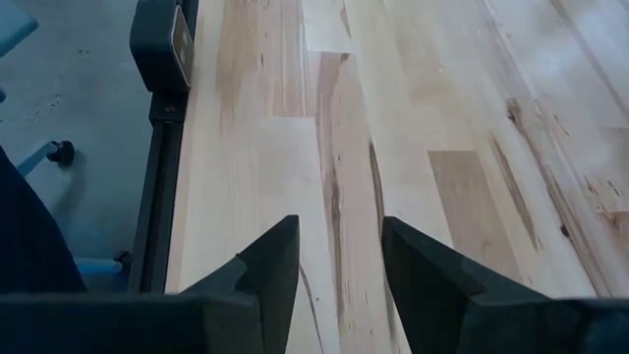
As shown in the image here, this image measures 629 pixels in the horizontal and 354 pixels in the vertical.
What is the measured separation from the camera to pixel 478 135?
0.270 metres

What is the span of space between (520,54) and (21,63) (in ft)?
4.813

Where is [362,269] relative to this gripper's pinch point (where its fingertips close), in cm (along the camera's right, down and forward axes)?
(2.1, 4.1, 9.3)

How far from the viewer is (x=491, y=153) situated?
0.262 meters

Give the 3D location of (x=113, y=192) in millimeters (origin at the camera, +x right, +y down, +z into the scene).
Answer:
(-592, 50, 944)

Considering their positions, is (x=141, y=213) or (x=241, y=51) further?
(x=241, y=51)

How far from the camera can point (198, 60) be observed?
10.26 inches

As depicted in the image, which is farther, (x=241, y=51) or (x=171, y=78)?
(x=241, y=51)

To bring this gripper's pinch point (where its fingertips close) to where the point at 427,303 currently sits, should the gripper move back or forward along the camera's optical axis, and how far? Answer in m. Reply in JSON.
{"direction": "back", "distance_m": 0.035}

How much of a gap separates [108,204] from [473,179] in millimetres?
994

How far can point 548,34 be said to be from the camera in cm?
35.4

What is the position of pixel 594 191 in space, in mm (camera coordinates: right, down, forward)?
(231, 13, 261)

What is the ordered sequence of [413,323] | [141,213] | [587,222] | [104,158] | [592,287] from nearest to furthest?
[413,323] < [141,213] < [592,287] < [587,222] < [104,158]

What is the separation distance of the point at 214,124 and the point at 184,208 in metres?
0.068

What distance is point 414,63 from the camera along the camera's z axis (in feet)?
0.979

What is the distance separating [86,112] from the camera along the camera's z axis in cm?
105.2

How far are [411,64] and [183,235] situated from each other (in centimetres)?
24.3

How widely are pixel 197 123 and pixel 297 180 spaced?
0.278 feet

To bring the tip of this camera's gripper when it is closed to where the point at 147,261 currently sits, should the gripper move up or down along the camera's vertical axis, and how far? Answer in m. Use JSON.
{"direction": "down", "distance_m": 0.032}

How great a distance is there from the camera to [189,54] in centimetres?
23.6

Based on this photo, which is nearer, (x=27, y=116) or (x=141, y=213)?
(x=141, y=213)

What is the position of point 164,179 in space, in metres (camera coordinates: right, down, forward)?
(-0.099, 0.003, 0.212)

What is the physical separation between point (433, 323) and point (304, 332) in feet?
0.416

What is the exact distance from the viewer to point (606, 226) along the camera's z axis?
9.71 inches

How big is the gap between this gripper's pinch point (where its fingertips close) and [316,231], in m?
0.102

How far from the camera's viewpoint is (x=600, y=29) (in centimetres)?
37.3

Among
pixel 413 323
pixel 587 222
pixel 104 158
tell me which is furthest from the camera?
pixel 104 158
